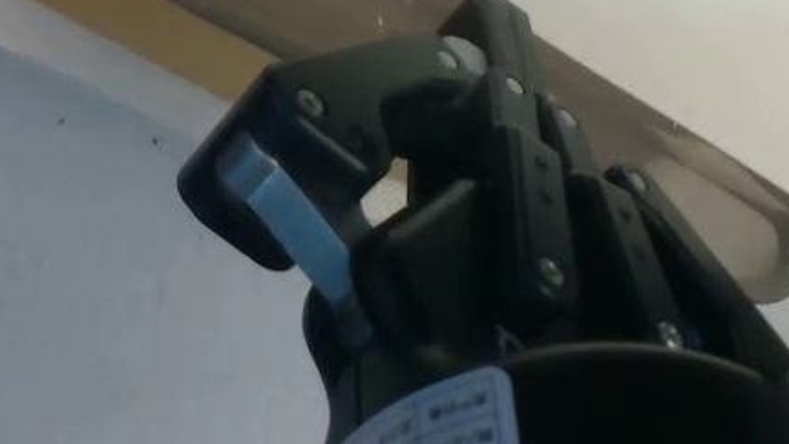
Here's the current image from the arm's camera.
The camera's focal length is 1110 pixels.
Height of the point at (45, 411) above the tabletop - 0 millimetres
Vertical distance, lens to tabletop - 483 millimetres
